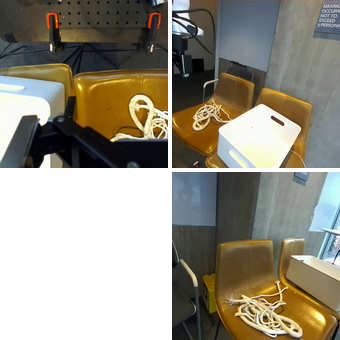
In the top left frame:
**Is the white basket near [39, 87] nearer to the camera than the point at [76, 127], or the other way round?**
the point at [76, 127]

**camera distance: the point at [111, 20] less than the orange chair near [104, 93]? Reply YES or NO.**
YES

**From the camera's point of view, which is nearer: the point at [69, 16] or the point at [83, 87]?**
the point at [69, 16]

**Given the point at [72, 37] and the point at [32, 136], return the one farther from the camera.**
the point at [72, 37]

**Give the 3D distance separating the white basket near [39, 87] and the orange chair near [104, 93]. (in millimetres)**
214 millimetres

